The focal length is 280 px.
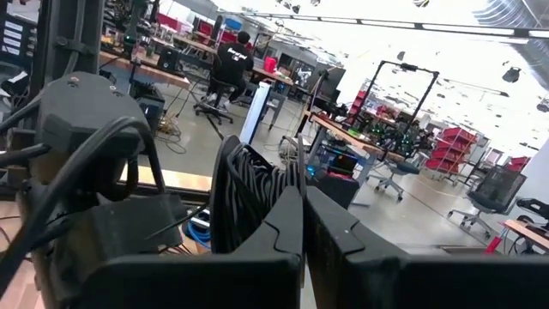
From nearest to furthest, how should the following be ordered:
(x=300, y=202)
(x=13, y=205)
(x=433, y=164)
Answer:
1. (x=300, y=202)
2. (x=13, y=205)
3. (x=433, y=164)

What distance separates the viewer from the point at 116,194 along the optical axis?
211 millimetres

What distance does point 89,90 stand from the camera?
7.88 inches

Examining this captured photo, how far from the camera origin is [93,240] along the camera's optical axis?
0.16 meters

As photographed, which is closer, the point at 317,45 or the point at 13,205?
the point at 13,205

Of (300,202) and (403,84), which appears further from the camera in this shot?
(403,84)

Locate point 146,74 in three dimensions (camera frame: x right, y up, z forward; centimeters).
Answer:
(-85.1, 51.7, 183.1)

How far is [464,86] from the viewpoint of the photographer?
4598 millimetres

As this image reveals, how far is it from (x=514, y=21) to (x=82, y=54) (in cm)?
439.0

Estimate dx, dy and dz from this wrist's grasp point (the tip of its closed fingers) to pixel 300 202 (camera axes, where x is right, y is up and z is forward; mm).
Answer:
(-2, 3, -23)

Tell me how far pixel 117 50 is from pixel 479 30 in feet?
12.23

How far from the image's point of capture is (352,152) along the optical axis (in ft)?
10.81

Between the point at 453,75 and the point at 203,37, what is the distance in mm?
4287

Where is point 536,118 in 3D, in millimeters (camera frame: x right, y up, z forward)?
(4119, 513, 4276)

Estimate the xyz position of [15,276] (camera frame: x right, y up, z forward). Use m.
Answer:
(-0.310, -0.150, 0.329)

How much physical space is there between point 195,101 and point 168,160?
2.09 metres

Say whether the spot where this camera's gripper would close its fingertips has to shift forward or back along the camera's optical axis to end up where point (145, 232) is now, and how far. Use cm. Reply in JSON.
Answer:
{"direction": "forward", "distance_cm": 5.2}

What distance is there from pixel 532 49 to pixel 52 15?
5.18 meters

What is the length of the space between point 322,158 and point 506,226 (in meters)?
1.90

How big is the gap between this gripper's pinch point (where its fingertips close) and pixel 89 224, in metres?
0.13

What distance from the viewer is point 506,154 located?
14.844ft

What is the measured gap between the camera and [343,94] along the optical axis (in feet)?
12.97

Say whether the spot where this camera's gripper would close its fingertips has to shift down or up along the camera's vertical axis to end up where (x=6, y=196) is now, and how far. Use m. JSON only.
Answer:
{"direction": "down", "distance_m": 0.051}

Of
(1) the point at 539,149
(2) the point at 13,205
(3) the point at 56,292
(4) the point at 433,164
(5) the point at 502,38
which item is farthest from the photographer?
(4) the point at 433,164

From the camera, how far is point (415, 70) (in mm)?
3484

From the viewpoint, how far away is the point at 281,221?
72 millimetres

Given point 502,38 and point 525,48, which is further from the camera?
point 525,48
